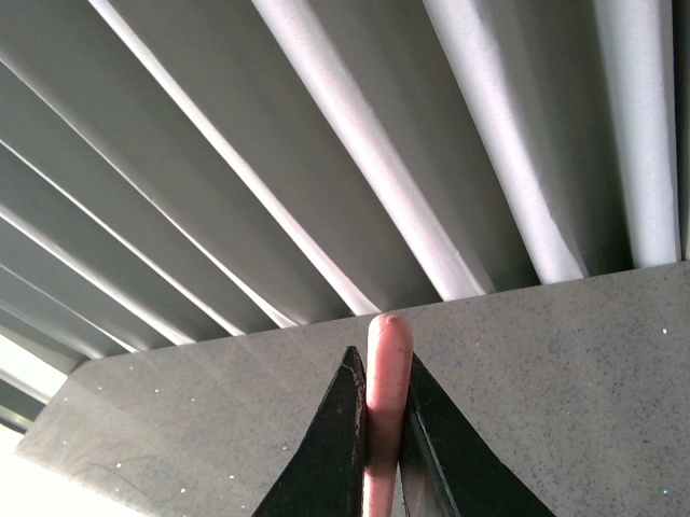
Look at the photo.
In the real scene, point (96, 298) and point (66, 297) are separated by 6.7cm, point to point.
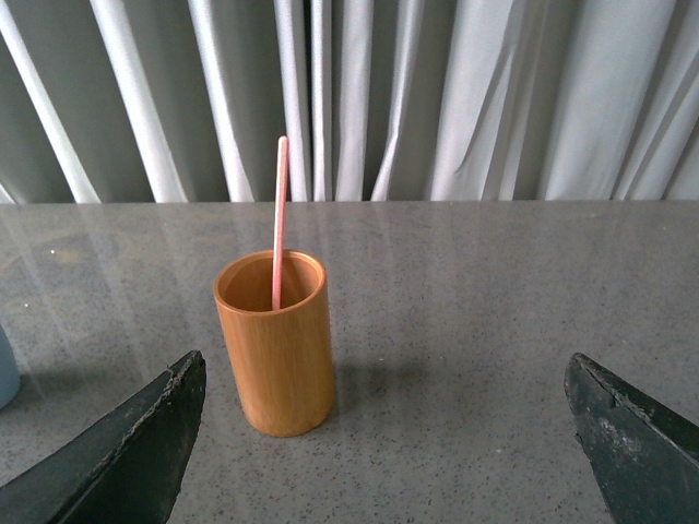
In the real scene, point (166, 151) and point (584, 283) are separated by 61.4cm, point to point.
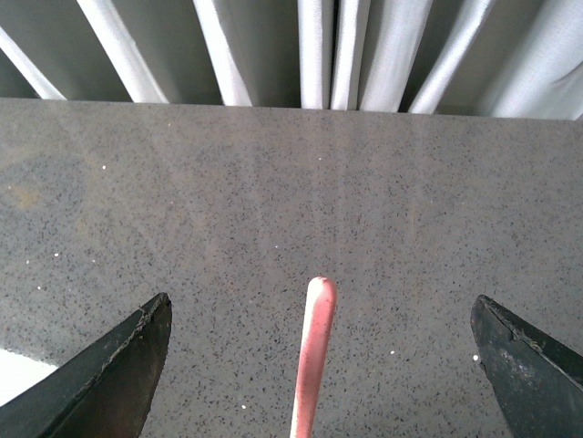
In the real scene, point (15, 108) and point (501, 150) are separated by 61.2cm, point to point.
